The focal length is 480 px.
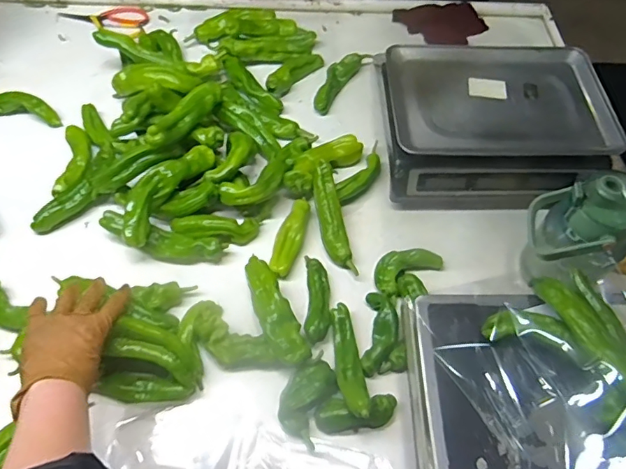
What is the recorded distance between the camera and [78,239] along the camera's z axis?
0.732 m

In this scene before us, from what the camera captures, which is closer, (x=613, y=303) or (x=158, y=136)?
(x=613, y=303)

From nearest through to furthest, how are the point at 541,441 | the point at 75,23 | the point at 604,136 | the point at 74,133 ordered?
the point at 541,441 < the point at 604,136 < the point at 74,133 < the point at 75,23

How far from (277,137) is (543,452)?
0.593 metres

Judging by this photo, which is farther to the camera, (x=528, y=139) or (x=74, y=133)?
(x=74, y=133)

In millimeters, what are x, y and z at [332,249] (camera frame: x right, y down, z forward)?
(30, 22, 699)

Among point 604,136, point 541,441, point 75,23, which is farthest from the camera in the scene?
point 75,23

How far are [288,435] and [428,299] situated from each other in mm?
233

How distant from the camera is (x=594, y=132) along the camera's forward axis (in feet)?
2.308

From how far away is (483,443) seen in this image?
18.96 inches

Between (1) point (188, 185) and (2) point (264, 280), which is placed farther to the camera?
(1) point (188, 185)

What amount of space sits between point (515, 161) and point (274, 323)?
420 millimetres

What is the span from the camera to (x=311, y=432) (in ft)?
1.896

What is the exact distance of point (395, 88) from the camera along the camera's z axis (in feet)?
2.467

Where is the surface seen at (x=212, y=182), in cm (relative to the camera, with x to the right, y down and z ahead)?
(-14.7, -7.7, 72.6)

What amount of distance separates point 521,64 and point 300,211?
43.8cm

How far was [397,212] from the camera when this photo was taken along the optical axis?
75.2 centimetres

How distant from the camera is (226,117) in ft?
2.691

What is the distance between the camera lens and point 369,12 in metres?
1.029

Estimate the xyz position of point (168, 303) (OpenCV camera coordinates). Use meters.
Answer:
(-0.194, 0.093, 0.659)

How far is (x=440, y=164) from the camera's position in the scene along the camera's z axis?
0.697 metres

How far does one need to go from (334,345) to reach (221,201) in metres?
0.268

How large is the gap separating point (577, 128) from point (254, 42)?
57.1 centimetres
